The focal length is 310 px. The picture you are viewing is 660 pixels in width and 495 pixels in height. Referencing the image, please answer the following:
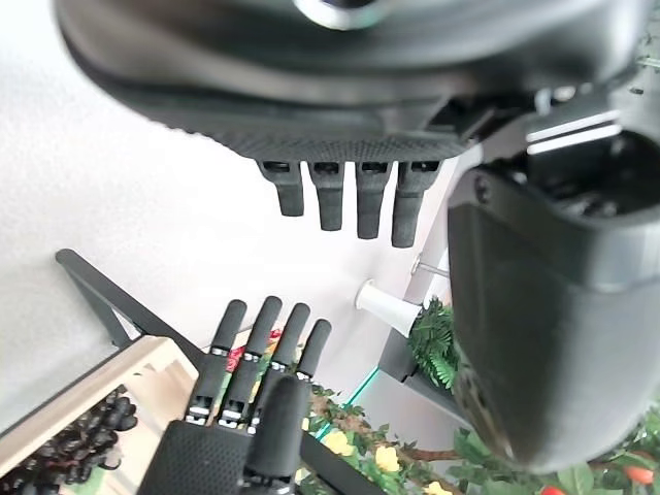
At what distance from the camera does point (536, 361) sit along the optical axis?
2.67 inches

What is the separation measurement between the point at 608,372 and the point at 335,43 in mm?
78

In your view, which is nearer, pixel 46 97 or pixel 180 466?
pixel 180 466

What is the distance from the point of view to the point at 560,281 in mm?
58

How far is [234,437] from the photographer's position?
0.207 metres

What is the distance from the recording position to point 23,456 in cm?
31.8

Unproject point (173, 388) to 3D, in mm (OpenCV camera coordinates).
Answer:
(-251, 192, 458)

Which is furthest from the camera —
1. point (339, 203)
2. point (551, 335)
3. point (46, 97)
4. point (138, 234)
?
point (138, 234)

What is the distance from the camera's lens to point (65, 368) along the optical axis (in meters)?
0.697

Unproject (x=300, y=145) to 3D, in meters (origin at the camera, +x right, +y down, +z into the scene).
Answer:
(-0.011, -0.027, 0.075)

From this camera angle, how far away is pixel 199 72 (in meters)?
0.049

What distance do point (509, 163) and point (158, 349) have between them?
469 mm

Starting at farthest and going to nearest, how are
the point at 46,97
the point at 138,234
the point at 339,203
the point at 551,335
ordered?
the point at 138,234 > the point at 46,97 > the point at 339,203 > the point at 551,335

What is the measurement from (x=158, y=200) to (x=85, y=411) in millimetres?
483

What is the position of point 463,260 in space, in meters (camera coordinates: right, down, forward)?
(0.029, 0.001, 0.076)

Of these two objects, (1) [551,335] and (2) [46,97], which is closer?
(1) [551,335]

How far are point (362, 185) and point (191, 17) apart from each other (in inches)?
4.01

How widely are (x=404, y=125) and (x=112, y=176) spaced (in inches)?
29.87

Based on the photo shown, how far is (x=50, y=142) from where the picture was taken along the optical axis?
53.0cm

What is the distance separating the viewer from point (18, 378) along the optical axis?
624 millimetres

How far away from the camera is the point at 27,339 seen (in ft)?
2.009

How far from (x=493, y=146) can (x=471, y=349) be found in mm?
51
